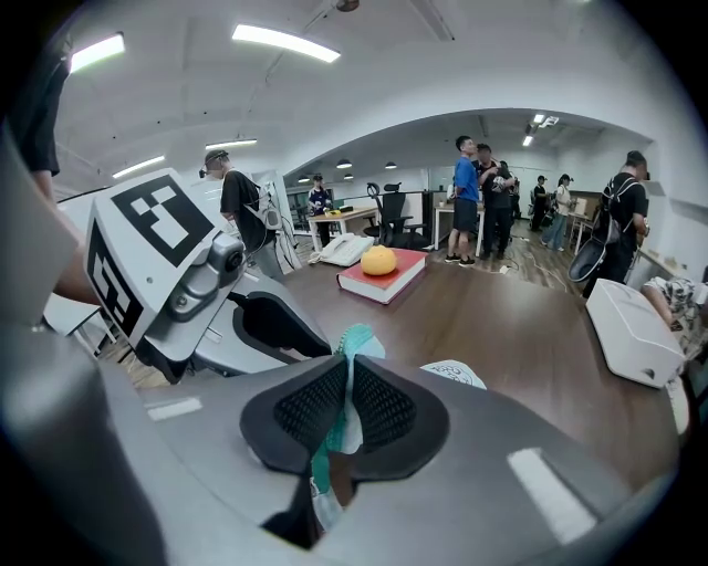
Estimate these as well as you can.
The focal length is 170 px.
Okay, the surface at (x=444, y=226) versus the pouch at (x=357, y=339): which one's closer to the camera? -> The pouch at (x=357, y=339).
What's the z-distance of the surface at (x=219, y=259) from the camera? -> Roughly 9 centimetres.
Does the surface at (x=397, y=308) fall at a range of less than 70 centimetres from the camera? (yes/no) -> Yes.
